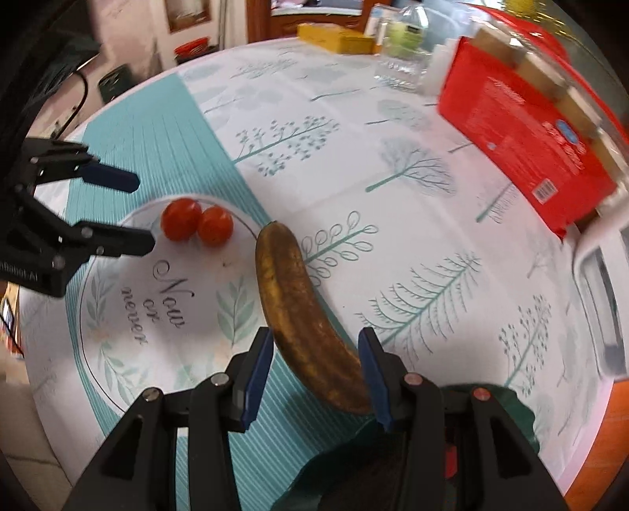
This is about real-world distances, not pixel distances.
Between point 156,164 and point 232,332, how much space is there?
0.681ft

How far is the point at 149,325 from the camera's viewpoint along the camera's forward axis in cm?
14.8

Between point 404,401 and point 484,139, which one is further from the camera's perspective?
point 484,139

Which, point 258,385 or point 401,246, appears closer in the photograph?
point 258,385

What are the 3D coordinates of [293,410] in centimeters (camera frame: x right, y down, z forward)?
(-1.4, 9.2, 13.7)

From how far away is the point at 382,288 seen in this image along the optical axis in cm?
17.3

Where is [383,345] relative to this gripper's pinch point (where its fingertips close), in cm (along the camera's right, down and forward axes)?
(4.6, 1.6, 2.8)

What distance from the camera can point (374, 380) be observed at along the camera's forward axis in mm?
86

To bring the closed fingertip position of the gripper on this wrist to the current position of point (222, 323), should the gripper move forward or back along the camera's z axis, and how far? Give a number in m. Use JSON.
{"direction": "forward", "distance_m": 0.026}

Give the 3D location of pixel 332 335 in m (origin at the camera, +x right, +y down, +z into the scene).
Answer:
(0.010, 0.036, 0.131)

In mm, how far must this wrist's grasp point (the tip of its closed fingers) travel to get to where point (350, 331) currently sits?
38

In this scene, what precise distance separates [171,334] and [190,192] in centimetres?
12.8

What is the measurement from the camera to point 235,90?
0.266 meters

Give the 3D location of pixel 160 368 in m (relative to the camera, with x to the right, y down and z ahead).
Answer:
(-0.113, 0.071, 0.137)

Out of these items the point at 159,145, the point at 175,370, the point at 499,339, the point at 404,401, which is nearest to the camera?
the point at 404,401

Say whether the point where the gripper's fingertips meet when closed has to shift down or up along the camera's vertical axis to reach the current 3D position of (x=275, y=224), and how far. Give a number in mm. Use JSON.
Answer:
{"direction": "up", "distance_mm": 68}

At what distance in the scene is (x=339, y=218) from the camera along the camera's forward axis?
19.2 cm

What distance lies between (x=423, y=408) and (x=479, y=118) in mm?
363

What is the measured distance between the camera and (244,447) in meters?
0.124

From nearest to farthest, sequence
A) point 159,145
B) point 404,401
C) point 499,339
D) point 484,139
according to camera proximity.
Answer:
1. point 404,401
2. point 499,339
3. point 159,145
4. point 484,139

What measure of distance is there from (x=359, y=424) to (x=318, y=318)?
82mm

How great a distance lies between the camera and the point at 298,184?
202mm

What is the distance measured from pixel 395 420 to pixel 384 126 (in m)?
0.298

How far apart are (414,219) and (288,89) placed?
0.258 m

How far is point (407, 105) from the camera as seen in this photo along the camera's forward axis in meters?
0.282

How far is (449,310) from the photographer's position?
6.70 inches

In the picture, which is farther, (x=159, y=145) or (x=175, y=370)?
(x=159, y=145)
